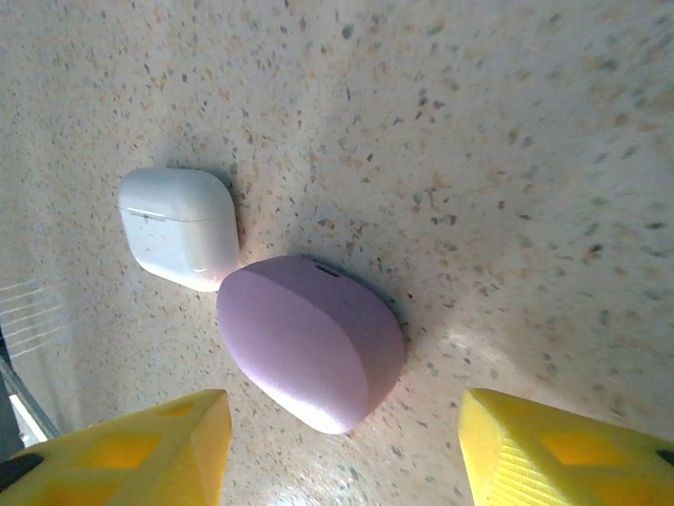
Q1. In the hand cam, gripper up or down to aim squarely at the glossy white case seen at x=180, y=226?
A1. up

Q2. Compute the depth of the glossy white case seen at x=180, y=226 in camera coordinates. (Unit: meters) Number only.
A2. 0.138

Q3. Report the horizontal and vertical correction that brings the gripper in line with the purple case seen at x=311, y=353. (Unit: meters) Number only. Use signs: + is right and up.
A3. -0.009, 0.002

Q4. Exercise: find the lateral displacement from the fingertips to the glossy white case seen at x=180, y=226. (Unit: meters) Number only. Count right as positive.
A4. -0.055

